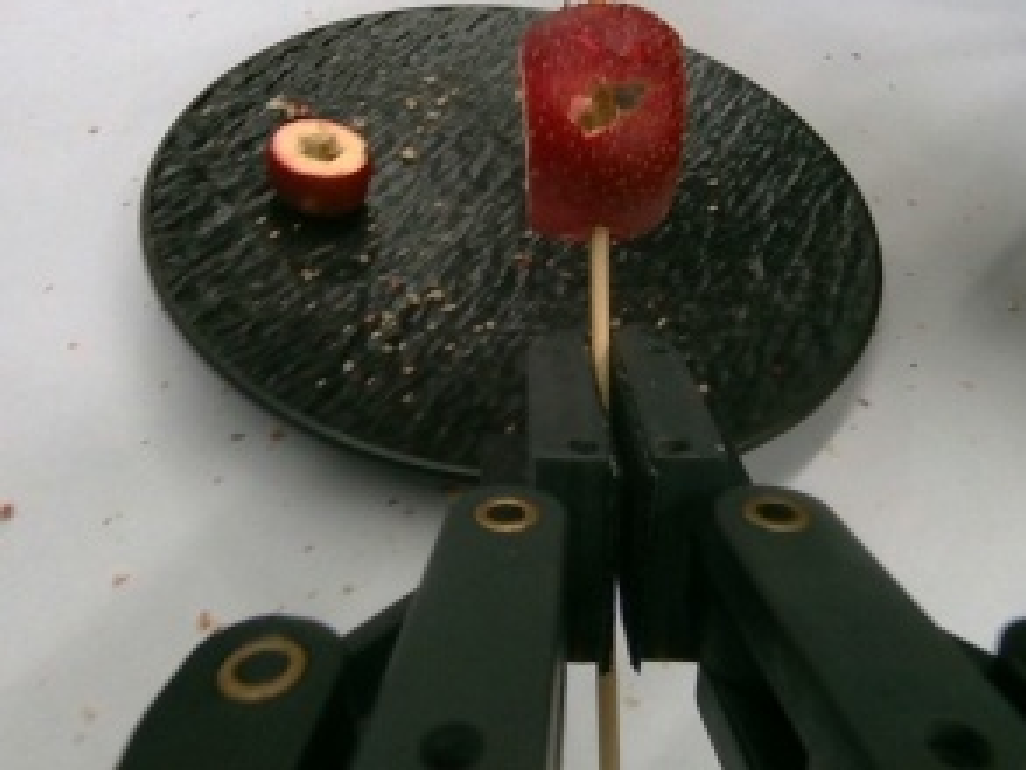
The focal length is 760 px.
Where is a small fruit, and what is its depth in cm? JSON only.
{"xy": [320, 166], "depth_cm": 20.7}
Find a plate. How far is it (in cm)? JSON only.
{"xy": [758, 302], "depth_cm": 21.0}
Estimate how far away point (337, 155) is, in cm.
22.0
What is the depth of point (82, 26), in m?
0.295
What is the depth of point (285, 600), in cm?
15.8
